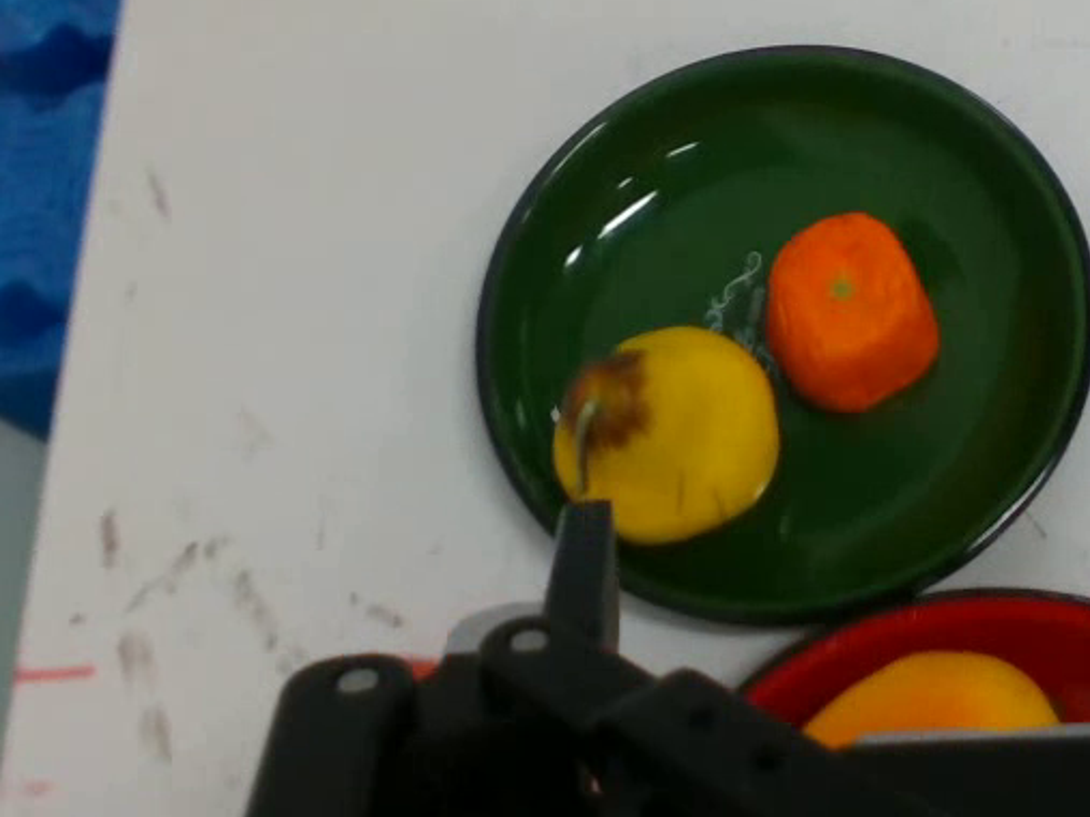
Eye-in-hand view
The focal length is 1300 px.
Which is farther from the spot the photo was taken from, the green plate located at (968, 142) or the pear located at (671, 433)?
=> The green plate.
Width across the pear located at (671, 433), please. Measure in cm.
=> 8 centimetres.
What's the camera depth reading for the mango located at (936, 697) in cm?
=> 39 centimetres.
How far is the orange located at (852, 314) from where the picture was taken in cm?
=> 44 centimetres.
